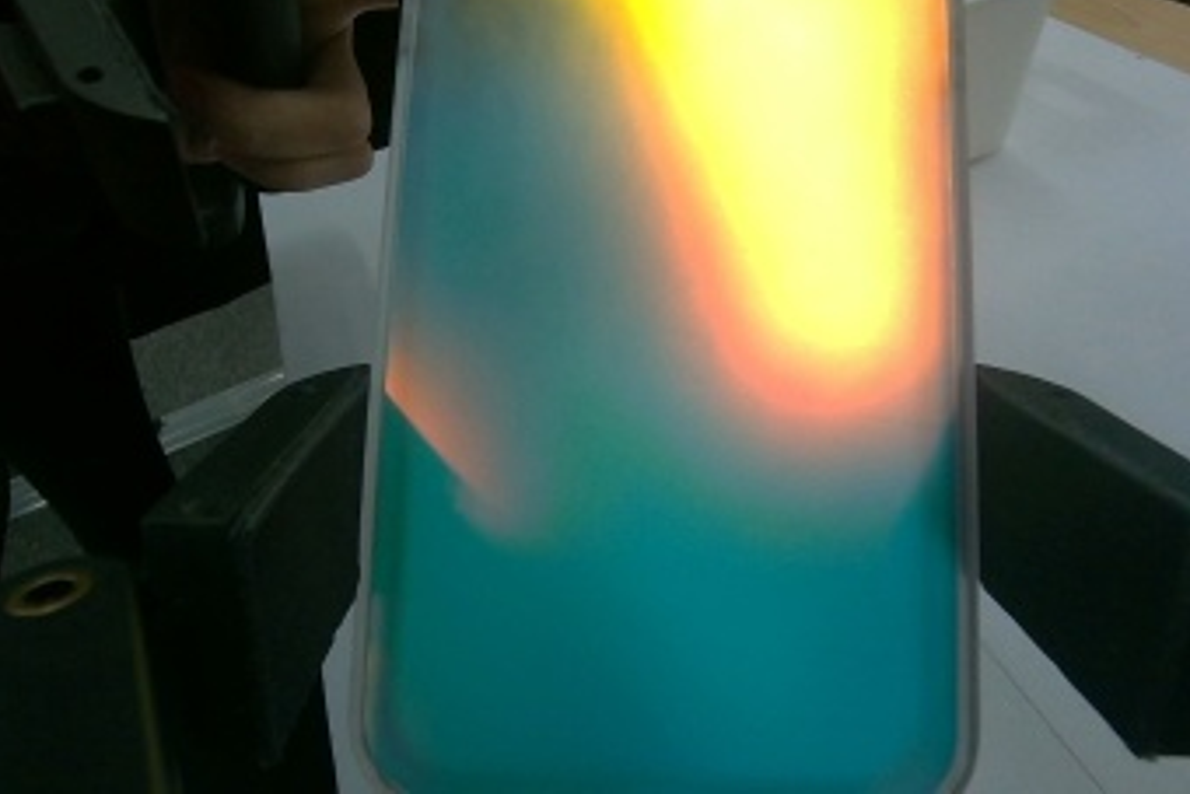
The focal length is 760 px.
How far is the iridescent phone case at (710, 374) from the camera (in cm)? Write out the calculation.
Actual size: about 6.4 cm
Edges: (379, 374), (964, 374)
Apparent size = 964 - 379 = 585 px
Distance = focal length * actual size / apparent size = 760 * 6.4 / 585 = 8.3 cm
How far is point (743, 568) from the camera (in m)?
0.080
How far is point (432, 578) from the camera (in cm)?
8.1
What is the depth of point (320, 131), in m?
0.194
